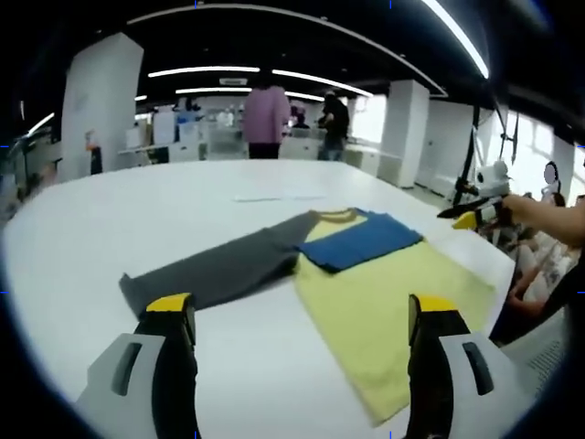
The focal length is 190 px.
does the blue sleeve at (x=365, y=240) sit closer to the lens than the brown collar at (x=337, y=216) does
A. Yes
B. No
A. Yes

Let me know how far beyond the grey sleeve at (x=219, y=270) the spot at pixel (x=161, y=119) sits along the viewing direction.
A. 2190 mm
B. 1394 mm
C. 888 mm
B. 1394 mm

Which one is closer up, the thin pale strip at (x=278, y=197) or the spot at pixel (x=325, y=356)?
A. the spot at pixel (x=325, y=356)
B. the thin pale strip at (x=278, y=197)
A. the spot at pixel (x=325, y=356)

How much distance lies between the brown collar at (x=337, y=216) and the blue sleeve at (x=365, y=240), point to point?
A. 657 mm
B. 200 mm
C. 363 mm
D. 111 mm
D. 111 mm

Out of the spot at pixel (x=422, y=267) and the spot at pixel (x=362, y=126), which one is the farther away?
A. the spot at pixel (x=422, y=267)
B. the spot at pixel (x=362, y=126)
B. the spot at pixel (x=362, y=126)

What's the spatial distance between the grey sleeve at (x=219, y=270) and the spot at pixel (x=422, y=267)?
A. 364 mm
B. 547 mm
A. 364 mm

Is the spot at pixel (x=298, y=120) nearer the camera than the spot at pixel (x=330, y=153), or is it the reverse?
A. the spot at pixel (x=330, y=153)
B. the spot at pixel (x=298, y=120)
A. the spot at pixel (x=330, y=153)

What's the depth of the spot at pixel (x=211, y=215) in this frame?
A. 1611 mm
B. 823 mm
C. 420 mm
C. 420 mm

